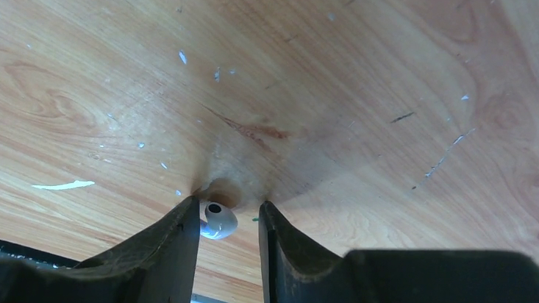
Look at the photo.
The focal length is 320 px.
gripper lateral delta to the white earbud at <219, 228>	0.004 m to the left.
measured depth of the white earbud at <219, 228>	0.149 m.
